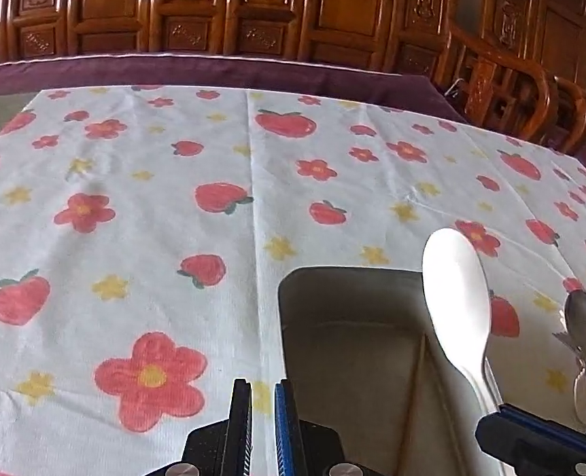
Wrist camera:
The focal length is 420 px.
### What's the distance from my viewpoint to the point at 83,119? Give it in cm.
Looks like 48.2 centimetres.

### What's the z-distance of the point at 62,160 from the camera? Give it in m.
Roughly 0.400 metres.

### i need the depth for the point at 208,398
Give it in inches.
About 9.0 inches from the camera.

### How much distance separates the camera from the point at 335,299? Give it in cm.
Somewhere near 26.8 centimetres.

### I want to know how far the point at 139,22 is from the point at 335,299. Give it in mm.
They're about 1152 millimetres apart.

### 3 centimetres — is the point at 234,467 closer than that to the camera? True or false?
false

